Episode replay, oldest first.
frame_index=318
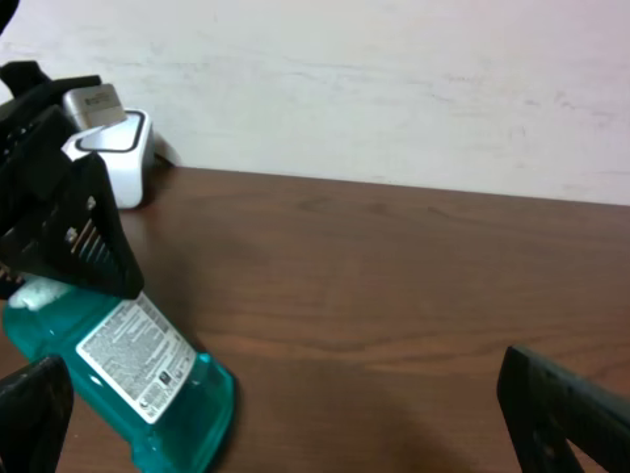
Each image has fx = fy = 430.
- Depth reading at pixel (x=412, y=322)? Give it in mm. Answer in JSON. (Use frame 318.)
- {"result_mm": 364}
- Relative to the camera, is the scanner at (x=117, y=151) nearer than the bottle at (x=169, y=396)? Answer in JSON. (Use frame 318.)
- {"result": false}
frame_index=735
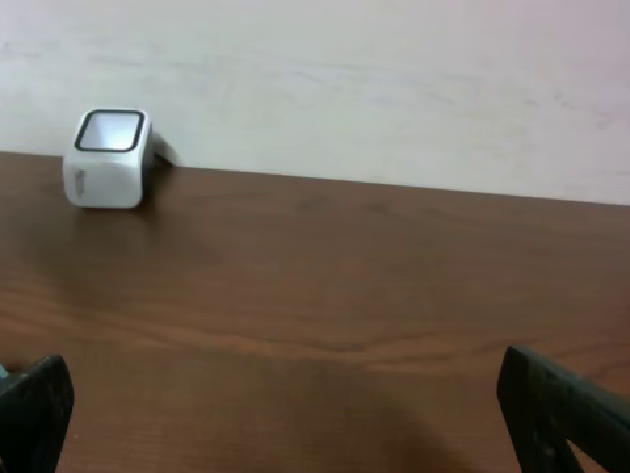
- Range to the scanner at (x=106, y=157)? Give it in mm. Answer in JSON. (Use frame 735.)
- {"result_mm": 447}
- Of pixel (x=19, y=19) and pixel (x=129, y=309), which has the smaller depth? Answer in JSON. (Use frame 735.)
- {"result": "pixel (x=129, y=309)"}
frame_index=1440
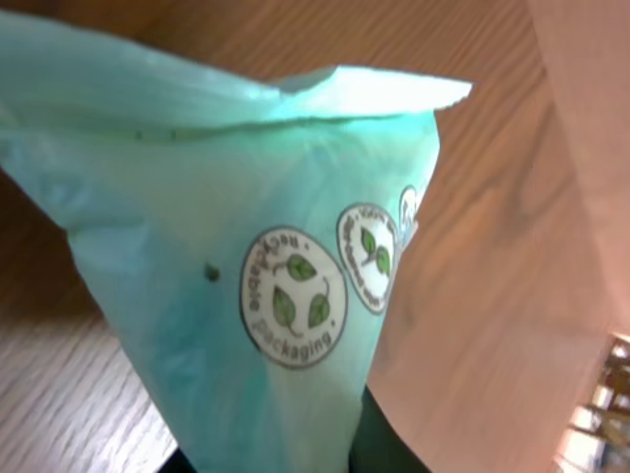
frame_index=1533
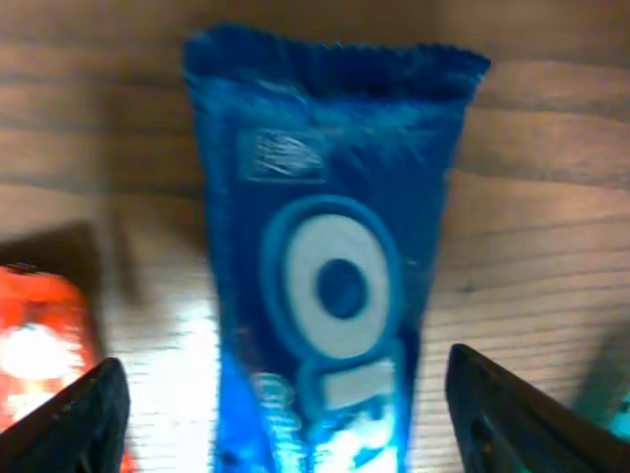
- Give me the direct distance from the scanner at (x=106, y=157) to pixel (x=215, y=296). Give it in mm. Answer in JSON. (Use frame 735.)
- {"result_mm": 215}
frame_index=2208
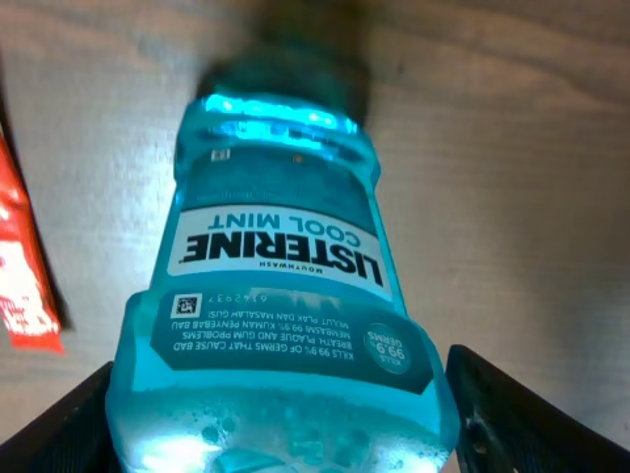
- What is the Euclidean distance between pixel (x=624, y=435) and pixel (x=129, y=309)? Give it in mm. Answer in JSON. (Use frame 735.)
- {"result_mm": 338}
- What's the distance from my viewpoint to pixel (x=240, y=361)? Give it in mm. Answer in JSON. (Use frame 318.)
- {"result_mm": 307}
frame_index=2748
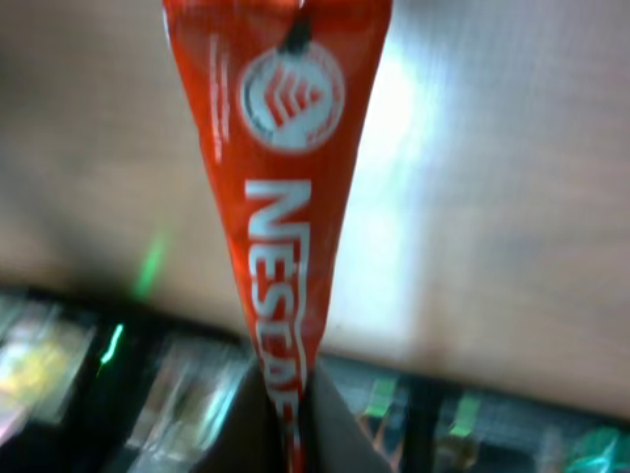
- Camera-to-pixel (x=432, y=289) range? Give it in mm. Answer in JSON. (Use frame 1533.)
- {"result_mm": 119}
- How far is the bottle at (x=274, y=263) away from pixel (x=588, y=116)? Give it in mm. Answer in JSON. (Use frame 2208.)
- {"result_mm": 175}
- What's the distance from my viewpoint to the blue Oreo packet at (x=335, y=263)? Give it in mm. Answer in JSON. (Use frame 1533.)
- {"result_mm": 83}
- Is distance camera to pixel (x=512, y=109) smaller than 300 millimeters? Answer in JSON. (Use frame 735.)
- {"result": false}
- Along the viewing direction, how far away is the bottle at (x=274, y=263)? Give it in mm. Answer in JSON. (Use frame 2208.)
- {"result_mm": 90}
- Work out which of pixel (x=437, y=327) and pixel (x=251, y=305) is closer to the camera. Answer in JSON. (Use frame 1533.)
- {"result": "pixel (x=251, y=305)"}
